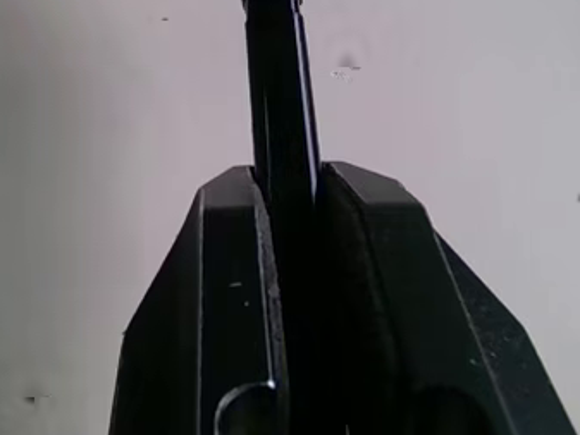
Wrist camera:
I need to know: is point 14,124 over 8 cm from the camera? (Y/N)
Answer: Y
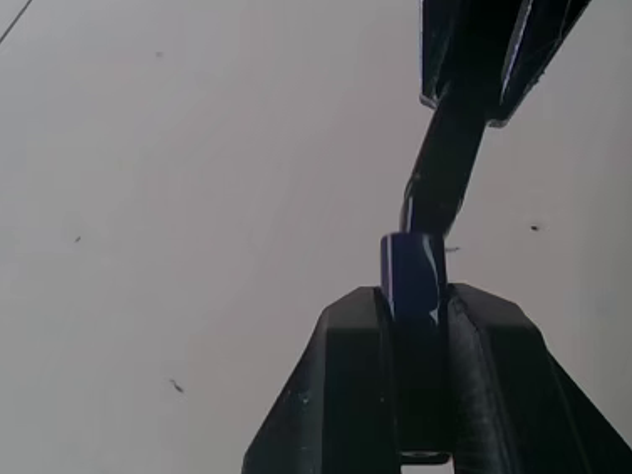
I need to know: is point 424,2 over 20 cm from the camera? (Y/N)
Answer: N
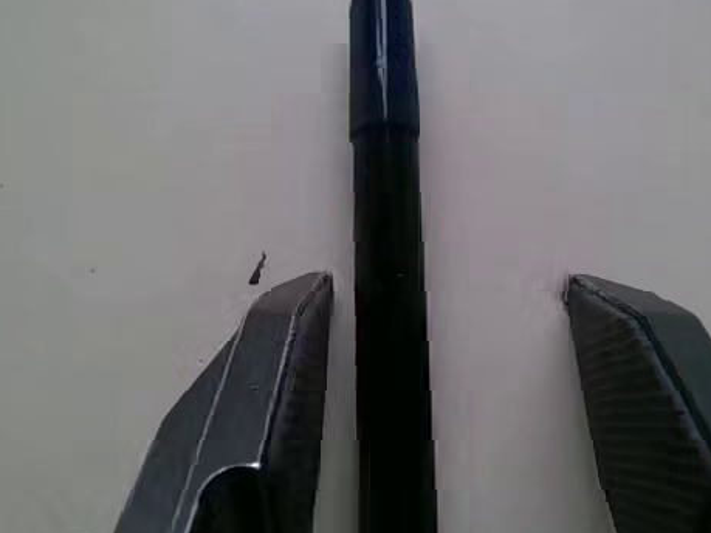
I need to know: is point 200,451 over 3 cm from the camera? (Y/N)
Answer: Y
